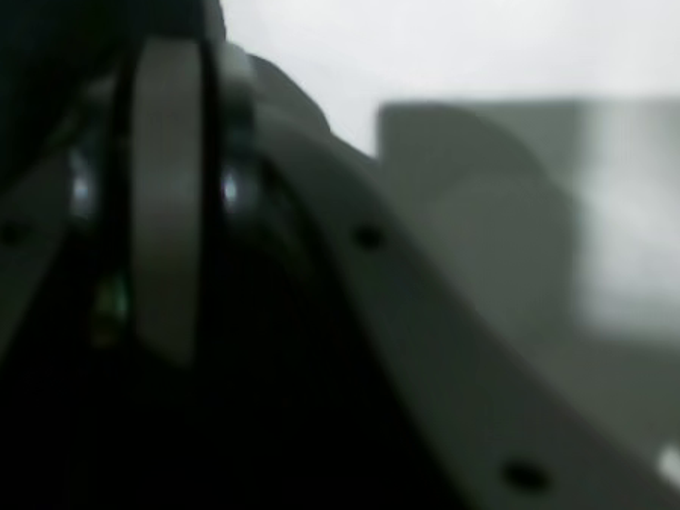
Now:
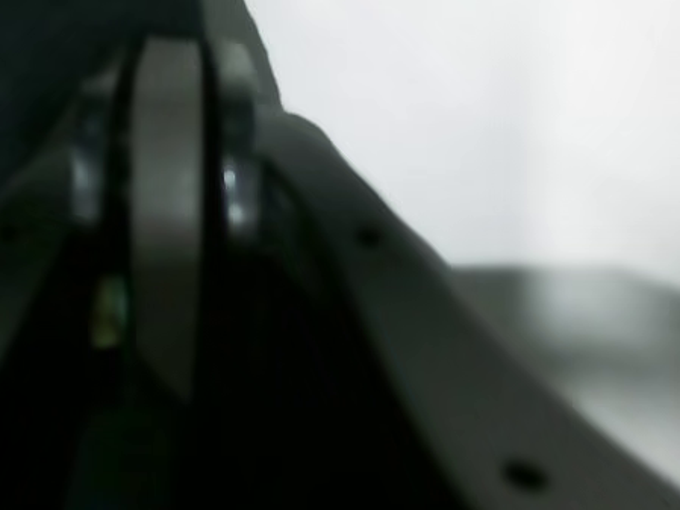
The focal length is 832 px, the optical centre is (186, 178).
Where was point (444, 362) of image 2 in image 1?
on the gripper
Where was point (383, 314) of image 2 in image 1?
on the gripper
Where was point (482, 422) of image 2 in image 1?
on the gripper
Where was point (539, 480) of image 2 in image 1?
on the gripper
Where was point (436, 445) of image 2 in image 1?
on the gripper
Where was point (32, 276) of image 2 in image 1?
on the gripper
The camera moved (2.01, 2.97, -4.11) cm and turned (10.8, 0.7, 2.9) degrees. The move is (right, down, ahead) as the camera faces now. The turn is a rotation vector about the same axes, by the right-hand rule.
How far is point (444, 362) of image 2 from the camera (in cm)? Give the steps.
Match in image 1: it moves with the camera, so can't triangulate
Depth by eye ≈ 6.7 cm
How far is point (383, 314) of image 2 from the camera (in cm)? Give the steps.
Match in image 1: it moves with the camera, so can't triangulate
Depth by eye ≈ 7.3 cm
